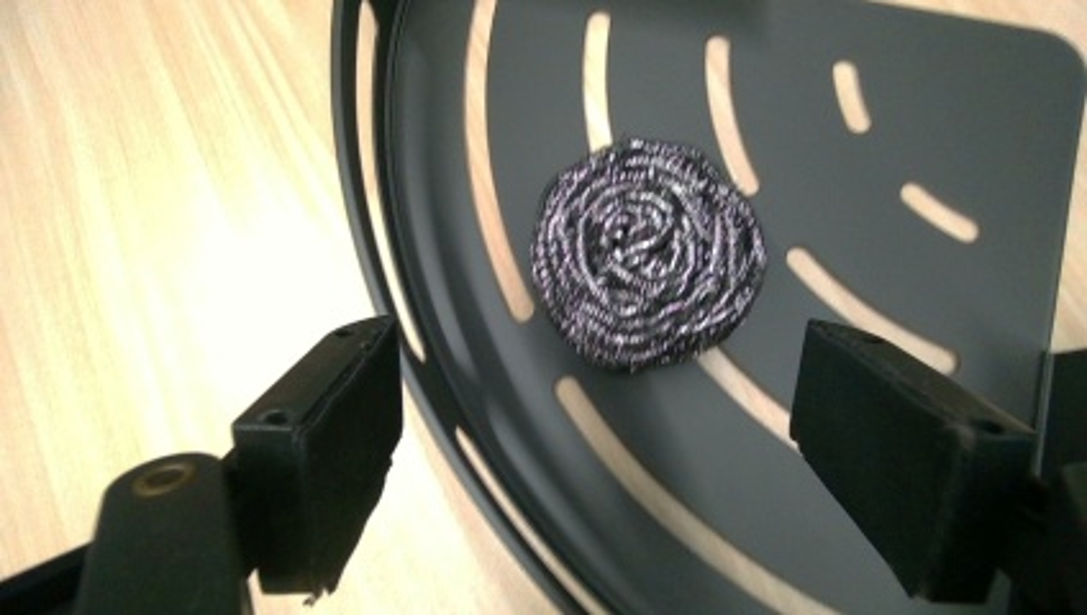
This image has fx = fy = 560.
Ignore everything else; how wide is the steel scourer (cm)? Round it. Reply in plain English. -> Around 6 cm, I'd say.
